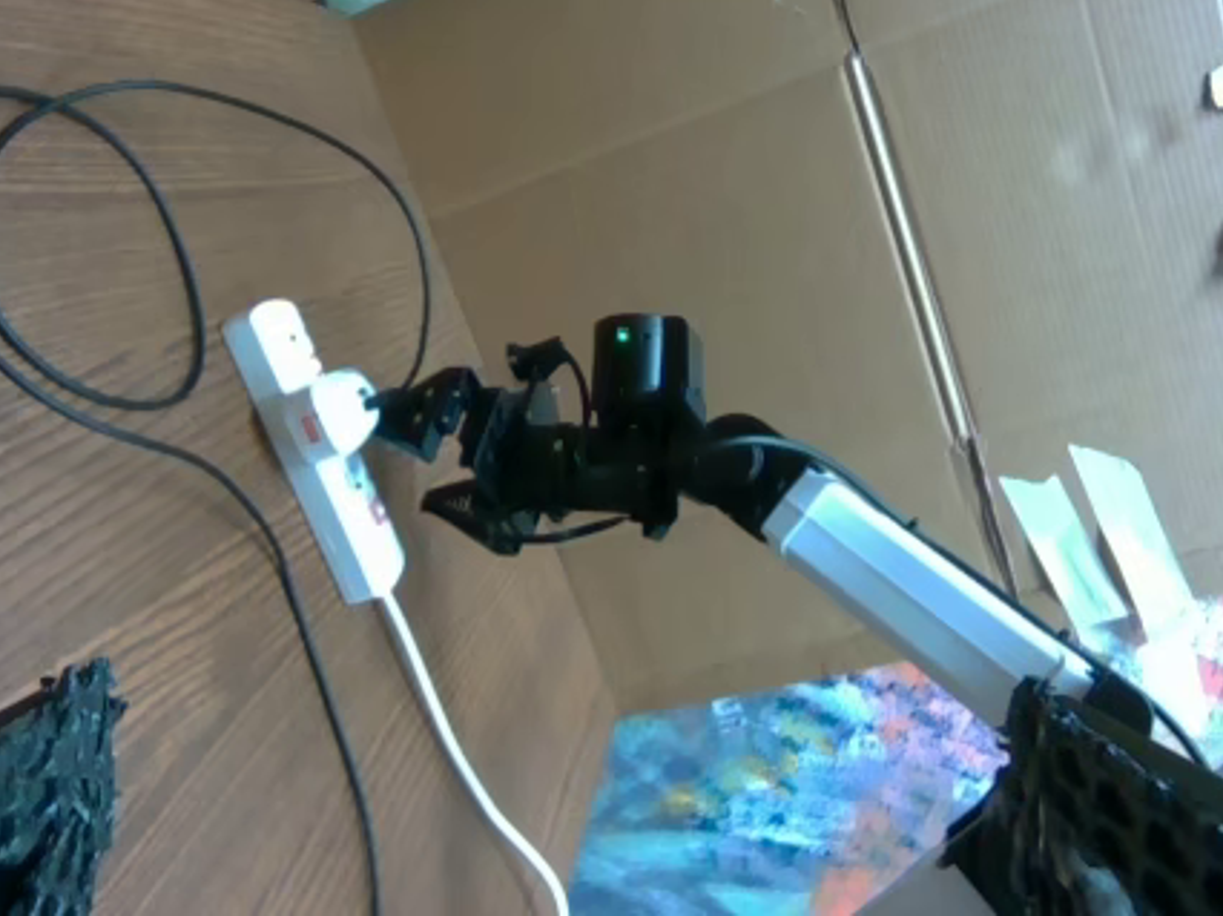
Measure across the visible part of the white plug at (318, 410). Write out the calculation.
True span ≈ 20.4 cm
Edge pixels: (269, 302), (398, 581)
Span in the image = √((398 − 269)² + (581 − 302)²) = 307 px
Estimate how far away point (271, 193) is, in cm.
68.2
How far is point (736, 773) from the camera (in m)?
1.064
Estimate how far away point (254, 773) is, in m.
0.491
